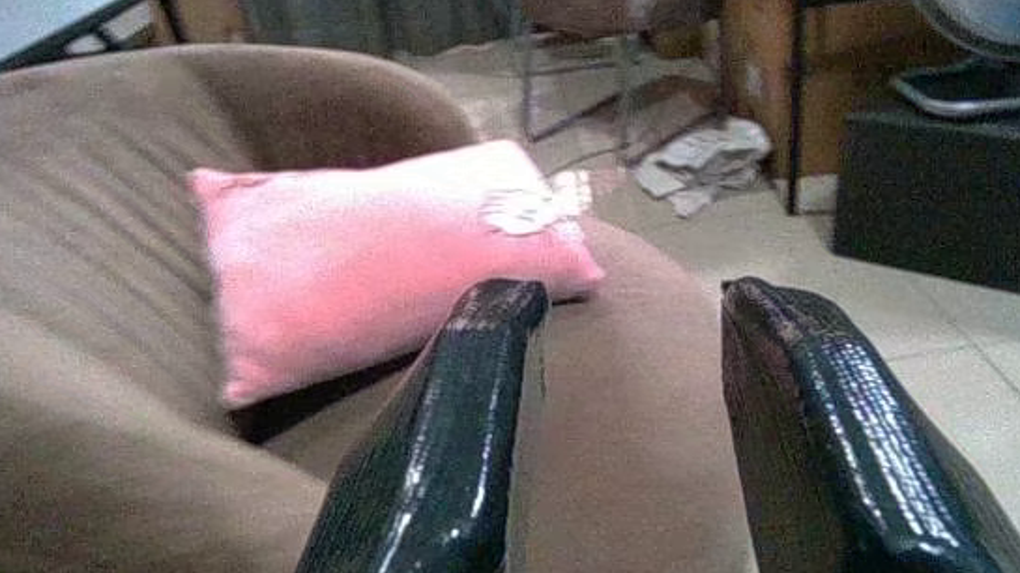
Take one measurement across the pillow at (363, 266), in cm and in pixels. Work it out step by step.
Physical size ≈ 36.4 cm
Opposite edges: (216, 288), (581, 234)
Size in the image = √((581 - 216)² + (288 - 234)²) = 369 px
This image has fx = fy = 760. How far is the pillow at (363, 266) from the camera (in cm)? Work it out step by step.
Depth = focal length × physical size / size in the image = 760 × 36.4 / 369 = 75.0 cm
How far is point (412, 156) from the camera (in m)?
0.979
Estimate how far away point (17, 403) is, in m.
0.415
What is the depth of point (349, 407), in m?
0.758
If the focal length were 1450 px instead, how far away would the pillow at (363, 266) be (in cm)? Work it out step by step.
Depth = focal length × physical size / size in the image = 1450 × 36.4 / 369 = 143.0 cm
